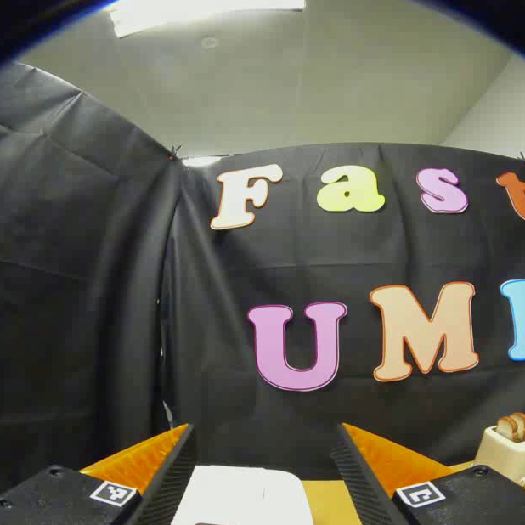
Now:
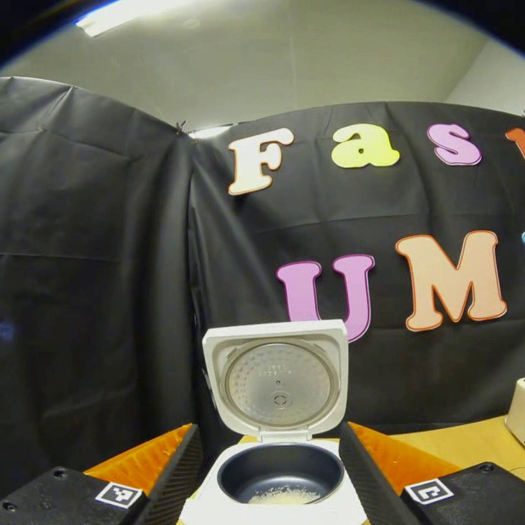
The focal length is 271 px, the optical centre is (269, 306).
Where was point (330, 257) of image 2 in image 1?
[302, 303]
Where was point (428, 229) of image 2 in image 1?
[405, 279]
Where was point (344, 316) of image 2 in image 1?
[311, 363]
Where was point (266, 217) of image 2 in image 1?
[244, 255]
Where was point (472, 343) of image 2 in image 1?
[440, 394]
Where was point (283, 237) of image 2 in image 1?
[258, 278]
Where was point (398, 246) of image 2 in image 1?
[373, 296]
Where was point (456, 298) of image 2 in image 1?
[427, 350]
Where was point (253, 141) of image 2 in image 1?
[242, 175]
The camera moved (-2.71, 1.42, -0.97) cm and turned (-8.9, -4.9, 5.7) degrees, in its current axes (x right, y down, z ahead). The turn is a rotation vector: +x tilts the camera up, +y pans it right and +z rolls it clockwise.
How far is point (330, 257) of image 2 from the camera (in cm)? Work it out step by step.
In image 1: (302, 303)
Lens distortion: too large to triangulate
Depth ≈ 84.6 cm
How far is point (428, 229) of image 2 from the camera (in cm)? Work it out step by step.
In image 1: (405, 279)
Lens distortion: too large to triangulate
Depth ≈ 71.2 cm
